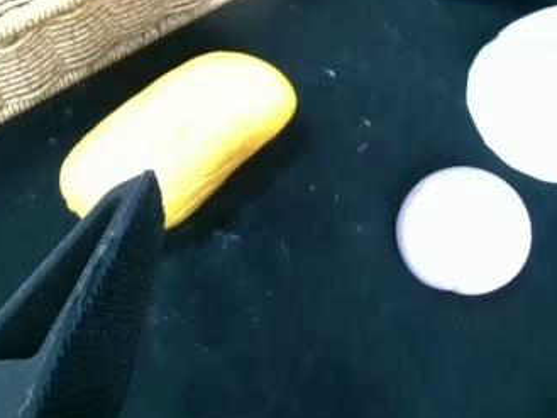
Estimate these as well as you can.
Query: Can you tell me which is farther away, the surface at <237, 168> or the surface at <204, 105>?
Result: The surface at <237, 168>
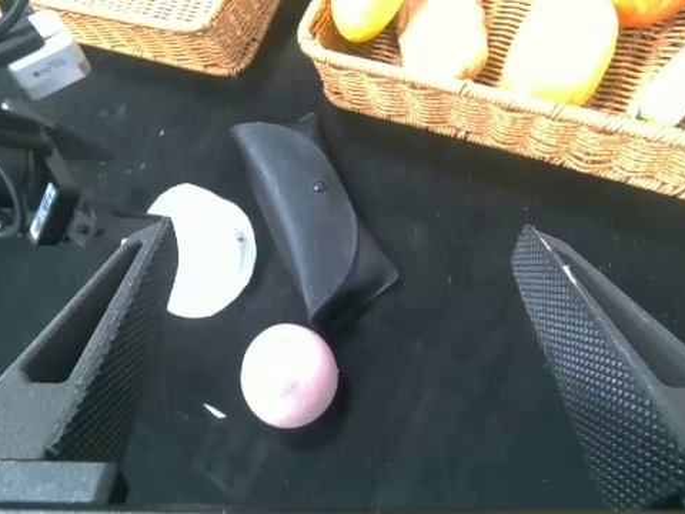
Query: Can you tell me which is farther away, the surface at <181, 56> or the surface at <211, 333>?
Result: The surface at <181, 56>
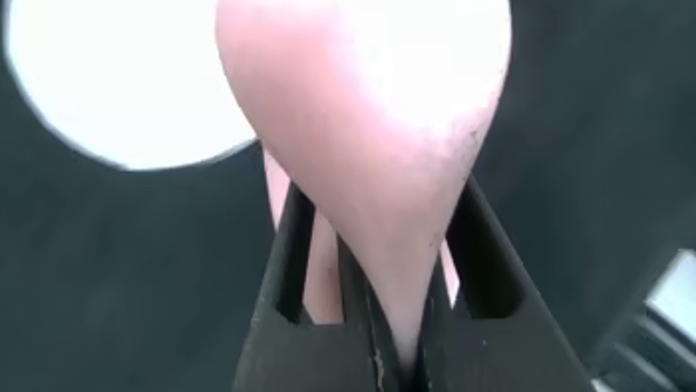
Query: Can you tell me which is farther away, the surface at <36, 201> or the surface at <345, 170>?
Result: The surface at <36, 201>
